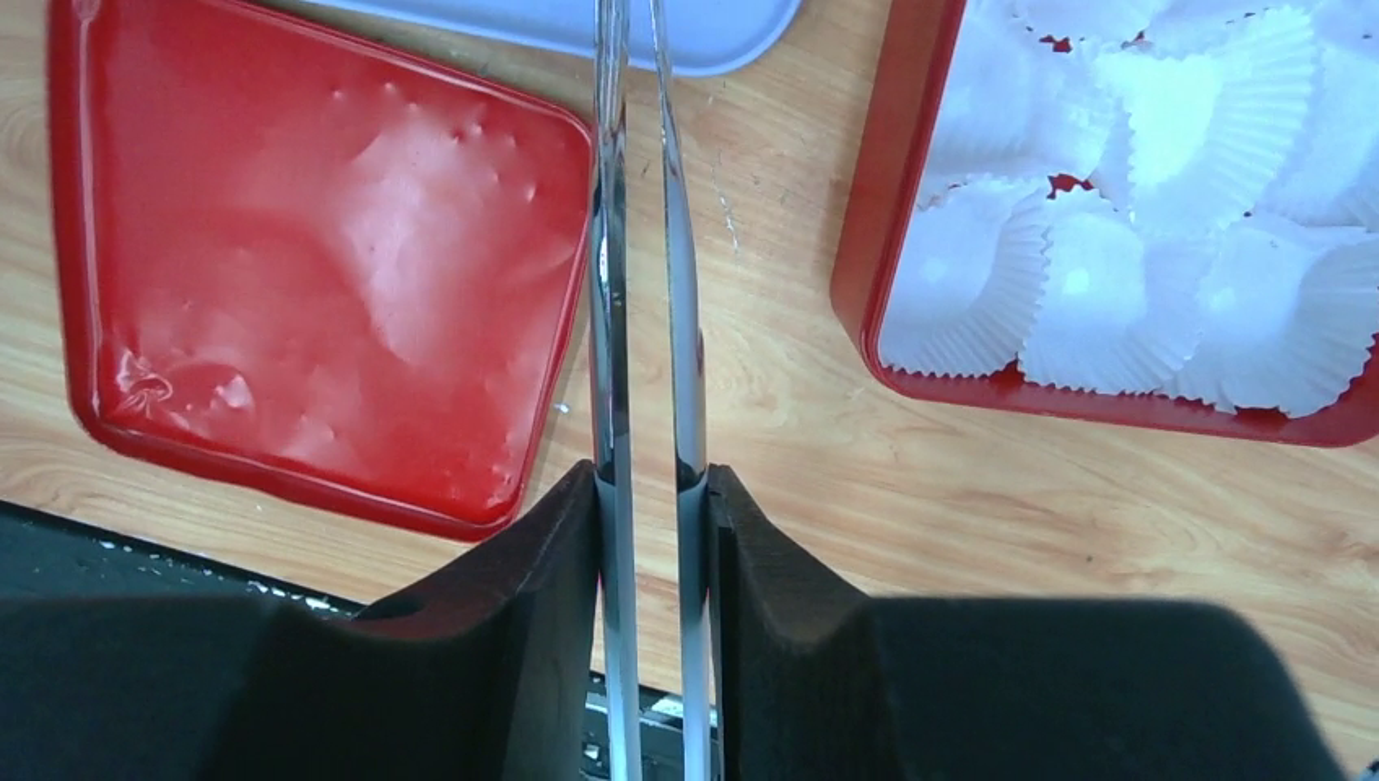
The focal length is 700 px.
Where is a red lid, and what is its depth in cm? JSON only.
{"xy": [322, 196], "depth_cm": 25.6}
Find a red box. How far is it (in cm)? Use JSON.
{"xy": [878, 223], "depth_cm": 21.9}
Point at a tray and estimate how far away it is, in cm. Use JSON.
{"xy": [726, 31], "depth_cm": 23.2}
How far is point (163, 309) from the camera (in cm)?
27.4
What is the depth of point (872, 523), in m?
0.318
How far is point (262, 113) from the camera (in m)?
0.244
